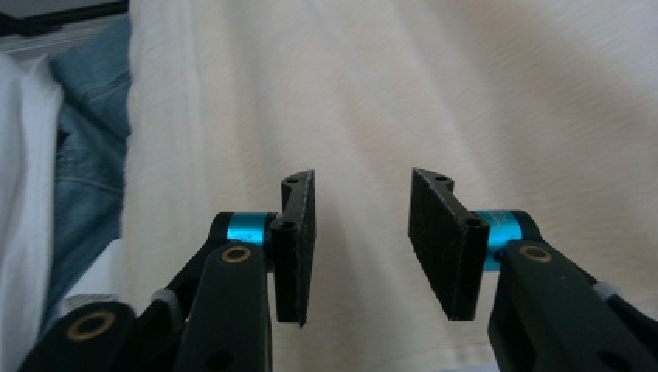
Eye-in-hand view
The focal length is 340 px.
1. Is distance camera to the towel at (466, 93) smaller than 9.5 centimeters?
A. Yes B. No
B
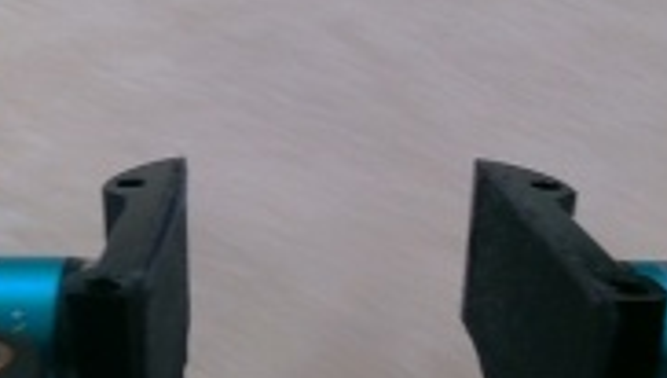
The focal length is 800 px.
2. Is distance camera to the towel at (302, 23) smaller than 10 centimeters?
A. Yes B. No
B
